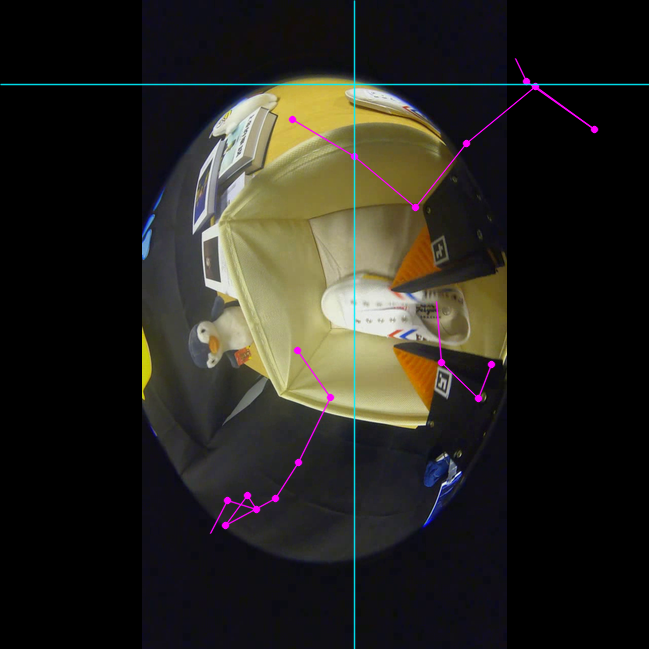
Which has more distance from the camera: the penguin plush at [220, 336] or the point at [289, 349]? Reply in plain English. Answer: In this photo, of the point at [289, 349] and the penguin plush at [220, 336], the more distant one is the penguin plush at [220, 336].
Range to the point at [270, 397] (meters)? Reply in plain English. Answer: From the viewpoint of this photo, the point at [270, 397] is 0.827 meters away.
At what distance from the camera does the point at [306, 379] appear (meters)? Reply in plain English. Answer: From where the picture was taken, the point at [306, 379] is about 0.181 meters away.
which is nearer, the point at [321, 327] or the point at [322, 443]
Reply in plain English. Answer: Of the point at [321, 327] and the point at [322, 443], the lower depth value goes to the point at [321, 327].
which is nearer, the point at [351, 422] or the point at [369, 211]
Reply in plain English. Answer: In the depth comparison of the point at [351, 422] and the point at [369, 211], the closer one is the point at [369, 211].
